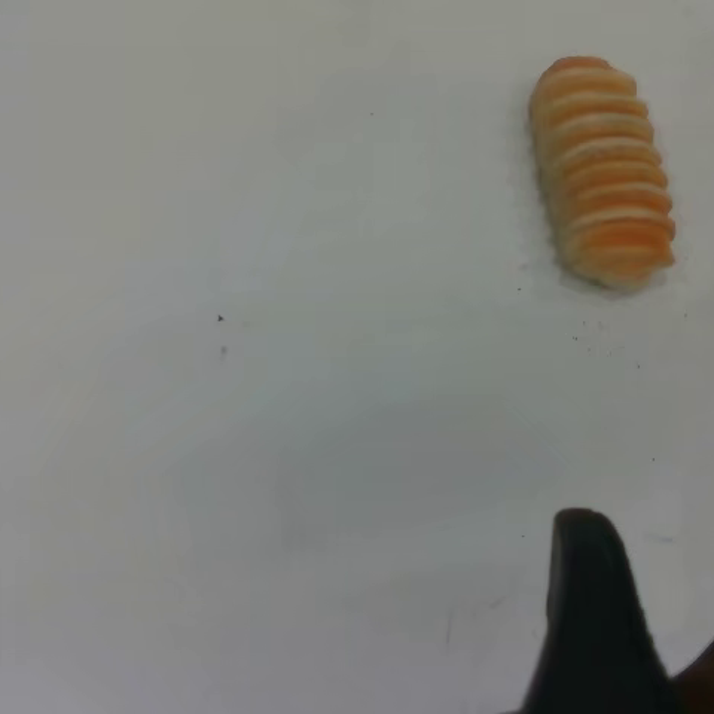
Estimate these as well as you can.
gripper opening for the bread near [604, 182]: 0.064m.
